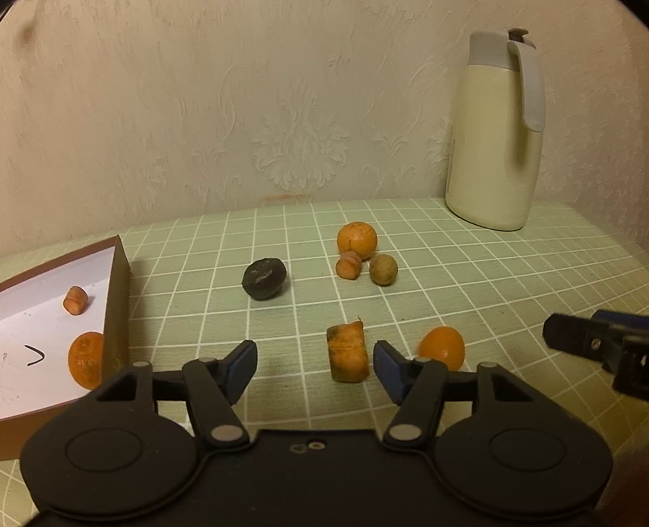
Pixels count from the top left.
- Say the depth of the grey handle at pixel (533, 91). (Unit: inches)
- 8.2 inches.
- Say the depth of the cream embossed wall at pixel (243, 101). (Unit: inches)
- 13.5 inches.
- Say the depth of the orange at pixel (86, 357). (Unit: inches)
- 5.9 inches.
- Say the depth of point (372, 106). (Unit: inches)
- 14.6 inches.
- Say the depth of point (375, 123). (Unit: inches)
- 15.2 inches.
- Say the depth of point (450, 63). (Unit: inches)
- 13.2 inches.
- Camera distance of point (269, 249) in inches?
- 12.6 inches.
- Which object, point (504, 278) or point (110, 207), has more distance to the camera?
- Point (110, 207).
